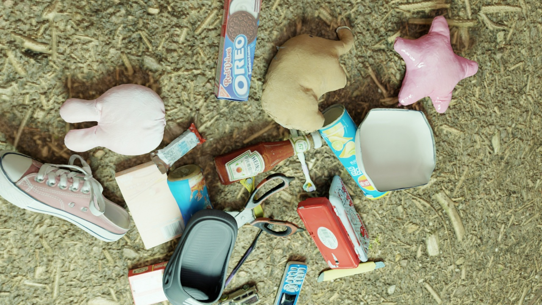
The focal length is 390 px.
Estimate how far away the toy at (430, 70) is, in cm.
78.1
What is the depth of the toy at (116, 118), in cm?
63.7
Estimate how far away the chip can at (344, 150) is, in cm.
79.0
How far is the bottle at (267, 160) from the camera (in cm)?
73.1
